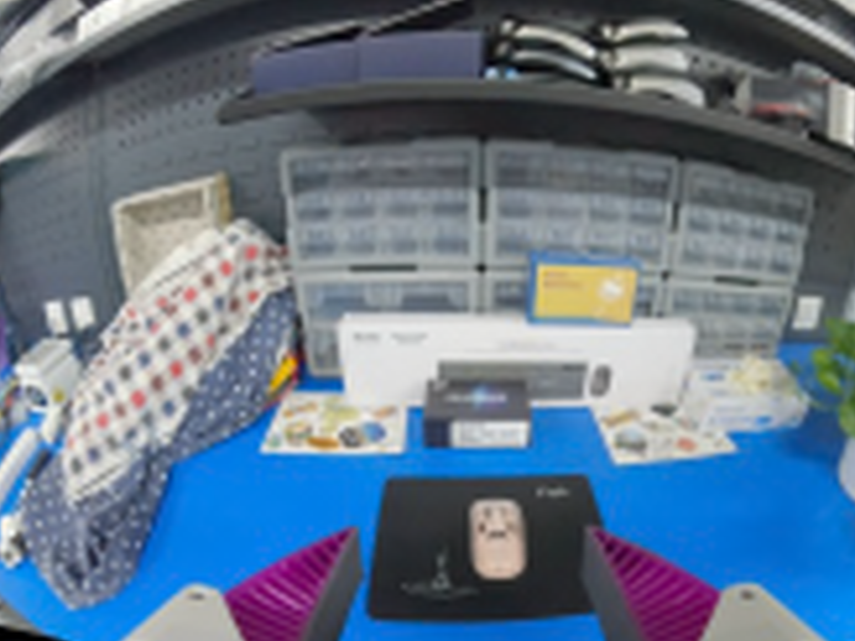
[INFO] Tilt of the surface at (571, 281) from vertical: 0 deg
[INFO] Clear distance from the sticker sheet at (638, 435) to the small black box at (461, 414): 12 centimetres
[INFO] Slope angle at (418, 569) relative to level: 0 deg
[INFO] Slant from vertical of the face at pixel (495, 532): 86 deg
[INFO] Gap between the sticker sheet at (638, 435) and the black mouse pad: 8 centimetres
